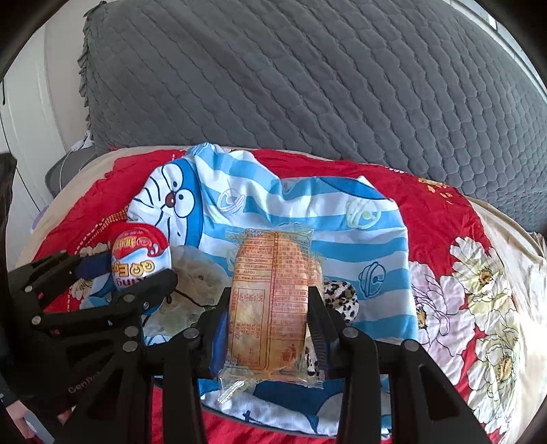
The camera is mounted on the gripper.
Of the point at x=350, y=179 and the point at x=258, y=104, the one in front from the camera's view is the point at x=350, y=179.
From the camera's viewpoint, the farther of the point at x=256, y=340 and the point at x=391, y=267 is the point at x=391, y=267.
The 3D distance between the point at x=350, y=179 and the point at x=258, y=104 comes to 316 millimetres.
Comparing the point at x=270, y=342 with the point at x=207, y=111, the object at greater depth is the point at x=207, y=111.
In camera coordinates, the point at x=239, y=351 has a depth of 86 millimetres.
